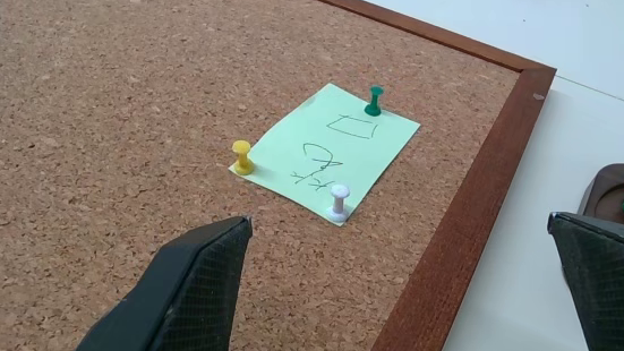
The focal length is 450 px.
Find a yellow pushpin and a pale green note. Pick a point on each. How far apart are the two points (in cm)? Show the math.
Yellow pushpin: at (242, 167), depth ≈ 17.2 cm
Pale green note: at (325, 144), depth ≈ 19.1 cm
Offset in the image plane ≈ 3.2 cm
Depth offset = 19.1 - 17.2 = 1.9 cm
Total distance = sqrt(offset in the image plane^2 + depth offset^2) = sqrt(3.2^2 + 1.9^2) = 3.7 cm
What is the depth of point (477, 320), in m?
0.153
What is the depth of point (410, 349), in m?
0.128
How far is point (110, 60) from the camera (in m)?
0.215
